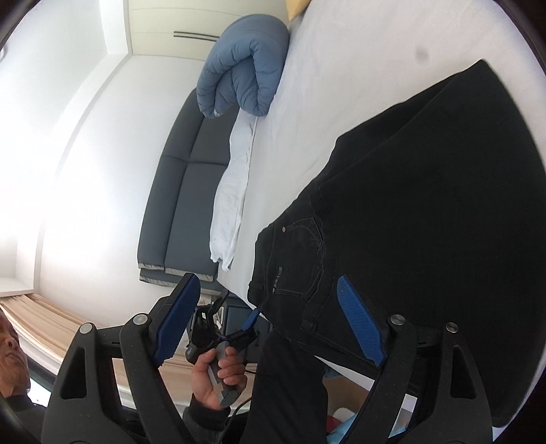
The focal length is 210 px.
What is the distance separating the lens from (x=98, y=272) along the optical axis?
147.7 cm

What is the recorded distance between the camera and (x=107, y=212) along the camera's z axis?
5.151 feet

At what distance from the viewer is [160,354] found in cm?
6.1

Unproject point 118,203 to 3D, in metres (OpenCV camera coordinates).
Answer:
(-1.434, -0.217, 1.615)

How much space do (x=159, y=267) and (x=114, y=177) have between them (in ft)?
3.302

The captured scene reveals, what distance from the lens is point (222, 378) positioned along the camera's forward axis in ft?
0.919

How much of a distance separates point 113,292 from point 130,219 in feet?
2.295

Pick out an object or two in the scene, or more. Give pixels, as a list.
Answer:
- white cloth (232, 191)
- dark grey sofa (184, 205)

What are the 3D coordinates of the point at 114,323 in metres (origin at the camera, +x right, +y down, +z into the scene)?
(-1.492, 0.920, 1.464)

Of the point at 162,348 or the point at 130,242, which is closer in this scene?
the point at 162,348

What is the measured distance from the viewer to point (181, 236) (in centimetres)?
166.9

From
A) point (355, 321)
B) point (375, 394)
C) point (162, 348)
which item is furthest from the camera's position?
point (355, 321)

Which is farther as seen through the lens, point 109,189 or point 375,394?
point 109,189

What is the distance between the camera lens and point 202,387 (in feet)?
0.843

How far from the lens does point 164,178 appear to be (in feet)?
5.553

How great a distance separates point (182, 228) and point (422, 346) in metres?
1.814

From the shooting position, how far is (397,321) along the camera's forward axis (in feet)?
0.236

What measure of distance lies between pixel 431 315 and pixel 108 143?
2535 millimetres
